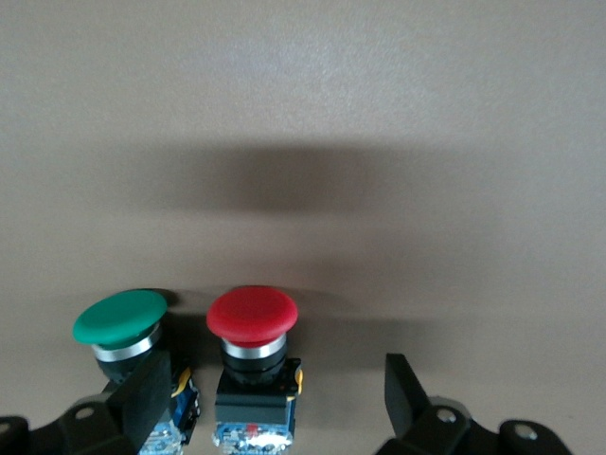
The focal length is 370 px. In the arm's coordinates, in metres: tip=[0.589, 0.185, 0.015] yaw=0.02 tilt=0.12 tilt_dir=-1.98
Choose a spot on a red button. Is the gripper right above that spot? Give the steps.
Red button: at (249, 317)
Where the gripper would land: (281, 362)
Error right in the picture ≈ -0.013 m
Error up in the picture ≈ 0.024 m
Picture right, in the arm's axes = (cos(yaw), sin(yaw)) = (cos(0.02), sin(0.02)) = (1.000, 0.020)
Picture up, in the arm's axes = (-sin(yaw), cos(yaw)) = (-0.020, 1.000)
Move = error right · picture right + error up · picture up = -0.013 · (1.000, 0.020) + 0.024 · (-0.020, 1.000) = (-0.013, 0.024) m
Goal = tip + move = (0.589, 0.185) + (-0.013, 0.024) = (0.576, 0.209) m
Distance to move = √((-0.013)² + 0.024²) = 0.027 m
Lined up (within 0.02 m)? 0.027 ≥ 0.02, so no
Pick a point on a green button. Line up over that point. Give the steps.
Green button: at (120, 319)
Where the gripper would land: (281, 362)
Error right in the picture ≈ -0.068 m
Error up in the picture ≈ 0.023 m
Picture right, in the arm's axes = (cos(yaw), sin(yaw)) = (cos(0.02), sin(0.02)) = (1.000, 0.020)
Picture up, in the arm's axes = (-sin(yaw), cos(yaw)) = (-0.020, 1.000)
Move = error right · picture right + error up · picture up = -0.068 · (1.000, 0.020) + 0.023 · (-0.020, 1.000) = (-0.068, 0.022) m
Goal = tip + move = (0.589, 0.185) + (-0.068, 0.022) = (0.521, 0.207) m
Distance to move = √((-0.068)² + 0.022²) = 0.071 m
Lined up already (within 0.02 m)? 0.071 ≥ 0.02, so no
